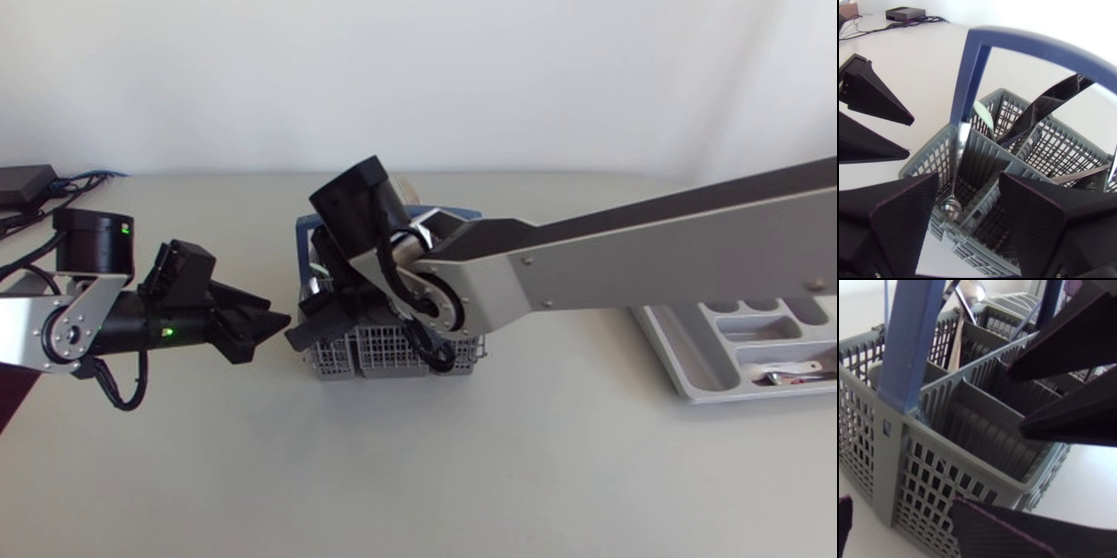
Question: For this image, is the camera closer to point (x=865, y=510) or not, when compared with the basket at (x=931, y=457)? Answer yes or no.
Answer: no

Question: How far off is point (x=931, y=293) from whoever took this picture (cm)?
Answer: It's about 9.9 centimetres away.

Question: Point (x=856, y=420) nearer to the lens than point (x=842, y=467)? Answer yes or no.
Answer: yes

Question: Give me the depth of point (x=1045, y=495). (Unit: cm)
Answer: Estimated at 27.1 centimetres.

